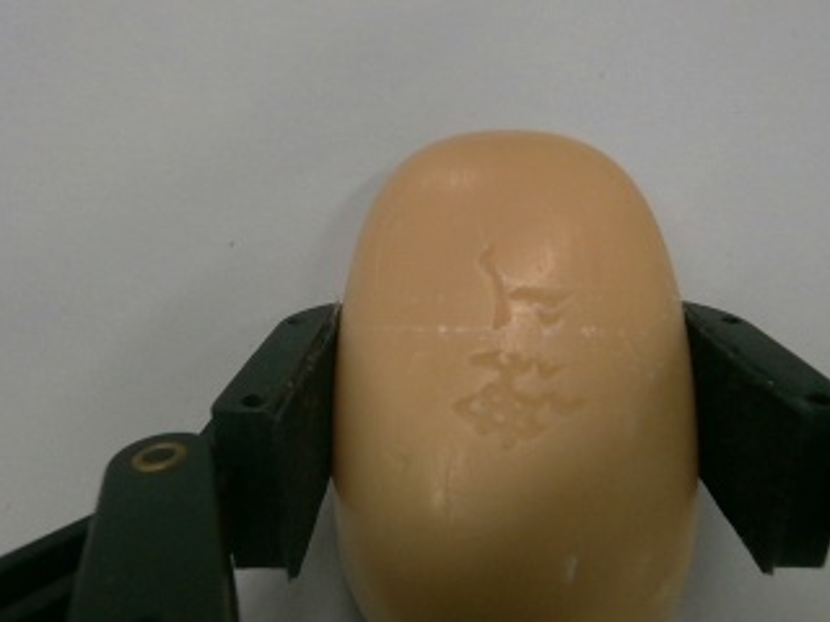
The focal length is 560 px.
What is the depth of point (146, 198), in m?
0.12
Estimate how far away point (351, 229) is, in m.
0.12
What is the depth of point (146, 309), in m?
0.11
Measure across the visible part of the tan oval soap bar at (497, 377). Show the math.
Real span ≈ 5.1 cm
Endpoints: (338, 377), (688, 377)
Span in pixels = 688 − 338 = 350 px
